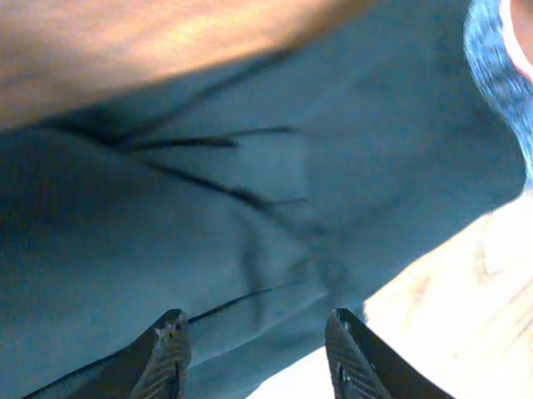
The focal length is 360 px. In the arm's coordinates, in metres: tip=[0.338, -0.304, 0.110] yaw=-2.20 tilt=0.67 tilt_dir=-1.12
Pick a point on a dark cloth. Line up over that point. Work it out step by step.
Dark cloth: at (254, 184)
Spot straight below the gripper: (184, 283)
Gap right in the image ≈ 0.041 m
Gap up in the image ≈ 0.059 m
Image right, in the arm's axes = (cos(yaw), sin(yaw)) = (cos(-2.20), sin(-2.20)) = (-0.589, -0.808)
Image up, in the arm's axes = (-sin(yaw), cos(yaw)) = (0.808, -0.589)
Move = gap right · image right + gap up · image up = 0.041 · (-0.589, -0.808) + 0.059 · (0.808, -0.589) = (0.024, -0.068) m
New position = tip + move = (0.338, -0.304) + (0.024, -0.068) = (0.362, -0.372) m
Distance to move = √(0.024² + (-0.068)²) = 0.072 m
Lined up to begin with (within 0.02 m)? 0.072 ≥ 0.02, so no
